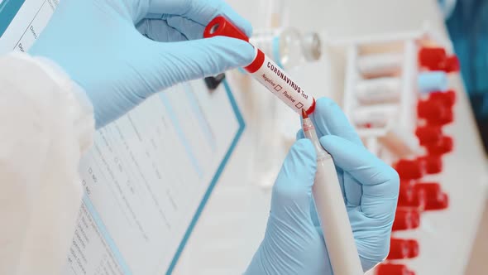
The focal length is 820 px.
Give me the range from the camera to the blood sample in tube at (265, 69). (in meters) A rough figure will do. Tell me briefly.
Around 0.47m.
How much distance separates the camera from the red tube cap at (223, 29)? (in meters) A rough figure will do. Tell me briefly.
Around 0.47m.
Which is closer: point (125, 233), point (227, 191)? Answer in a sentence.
It looks like point (125, 233) is nearer.
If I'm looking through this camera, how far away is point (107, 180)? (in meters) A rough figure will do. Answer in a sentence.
It's about 0.51m away.
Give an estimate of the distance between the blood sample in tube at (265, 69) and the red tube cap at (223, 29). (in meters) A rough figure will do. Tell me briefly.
Approximately 0.03m.
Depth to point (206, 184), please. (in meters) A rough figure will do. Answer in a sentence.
It's about 0.62m away.
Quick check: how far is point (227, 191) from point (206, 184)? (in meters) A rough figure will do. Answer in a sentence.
It's about 0.03m.
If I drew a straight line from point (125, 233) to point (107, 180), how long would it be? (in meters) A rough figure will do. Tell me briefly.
Best guess: 0.04m.
